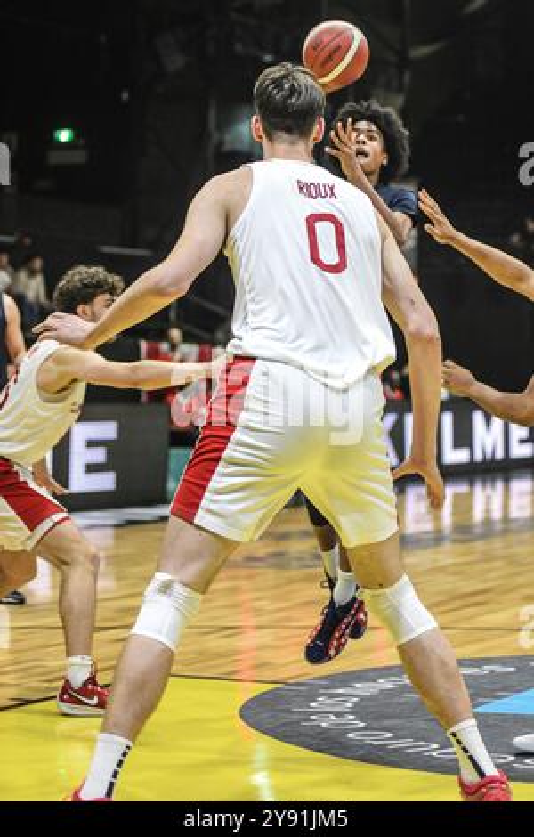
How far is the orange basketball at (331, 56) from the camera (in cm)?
585.2
